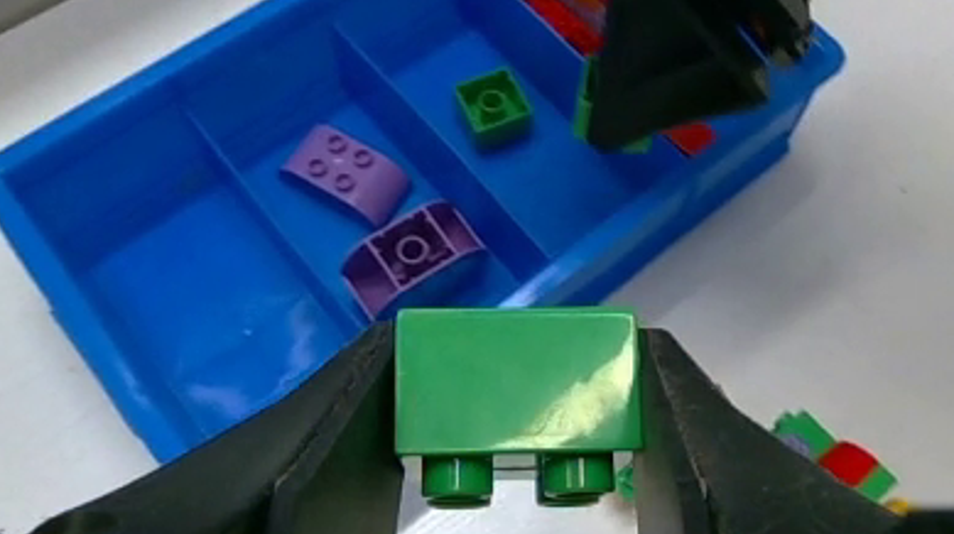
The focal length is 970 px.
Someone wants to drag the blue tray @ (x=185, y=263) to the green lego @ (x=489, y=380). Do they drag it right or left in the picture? Right.
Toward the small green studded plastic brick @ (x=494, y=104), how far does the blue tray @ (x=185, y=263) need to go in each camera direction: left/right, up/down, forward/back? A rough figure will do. Right: 0.15 m, up: 0.08 m and forward: 0.04 m.
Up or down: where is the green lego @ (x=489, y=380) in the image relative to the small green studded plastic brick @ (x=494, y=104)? Down.
